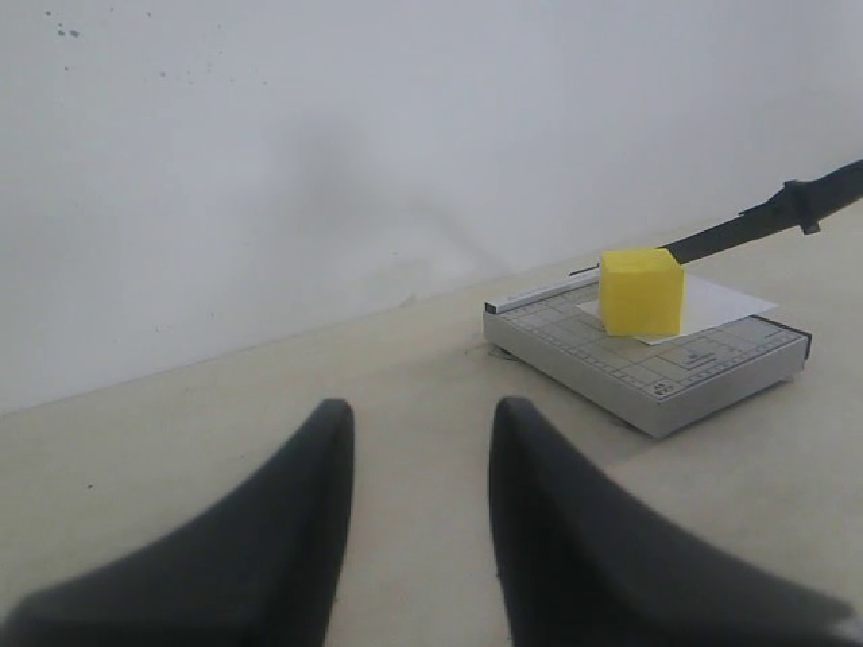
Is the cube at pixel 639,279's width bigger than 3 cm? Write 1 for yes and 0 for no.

1

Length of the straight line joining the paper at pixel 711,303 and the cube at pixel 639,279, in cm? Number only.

11.3

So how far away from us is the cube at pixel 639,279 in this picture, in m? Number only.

0.568

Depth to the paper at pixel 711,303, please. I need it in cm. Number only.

63.5

